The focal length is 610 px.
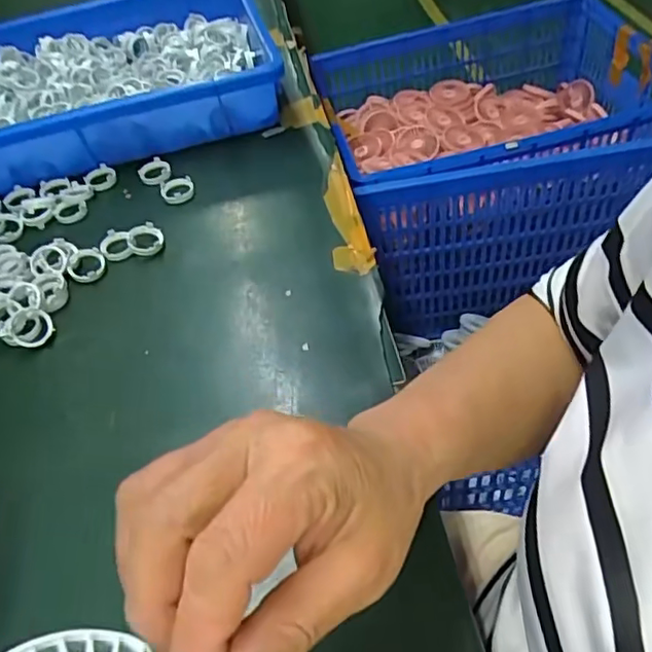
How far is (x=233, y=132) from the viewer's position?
0.55 m

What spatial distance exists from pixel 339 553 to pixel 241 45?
54.4 cm

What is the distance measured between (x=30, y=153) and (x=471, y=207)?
0.82 meters

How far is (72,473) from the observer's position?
369mm

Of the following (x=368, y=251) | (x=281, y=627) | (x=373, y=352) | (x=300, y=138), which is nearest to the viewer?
(x=281, y=627)

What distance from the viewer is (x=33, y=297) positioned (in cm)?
43.4

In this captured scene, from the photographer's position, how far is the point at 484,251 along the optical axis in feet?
3.75

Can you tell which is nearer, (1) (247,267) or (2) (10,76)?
(1) (247,267)

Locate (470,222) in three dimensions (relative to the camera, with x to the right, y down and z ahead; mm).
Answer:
(265, -189, 1119)

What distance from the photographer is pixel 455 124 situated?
1.31 meters

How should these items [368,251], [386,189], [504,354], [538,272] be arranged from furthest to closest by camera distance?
[538,272], [386,189], [368,251], [504,354]

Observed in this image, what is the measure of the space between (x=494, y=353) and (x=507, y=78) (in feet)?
4.60

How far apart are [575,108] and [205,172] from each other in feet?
3.90

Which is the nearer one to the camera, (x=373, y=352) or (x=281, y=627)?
(x=281, y=627)

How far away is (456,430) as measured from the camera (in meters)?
0.27

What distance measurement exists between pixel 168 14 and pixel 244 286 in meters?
0.36

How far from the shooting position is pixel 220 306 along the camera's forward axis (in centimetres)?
43.1

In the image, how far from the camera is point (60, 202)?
20.14 inches

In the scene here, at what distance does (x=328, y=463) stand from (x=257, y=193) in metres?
0.38

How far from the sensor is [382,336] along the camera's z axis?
1.304 feet

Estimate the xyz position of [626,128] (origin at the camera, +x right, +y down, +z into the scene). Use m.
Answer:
(0.541, -0.356, 1.100)

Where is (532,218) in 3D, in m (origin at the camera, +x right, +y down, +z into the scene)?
(0.371, -0.193, 1.101)

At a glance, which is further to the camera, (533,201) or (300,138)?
(533,201)
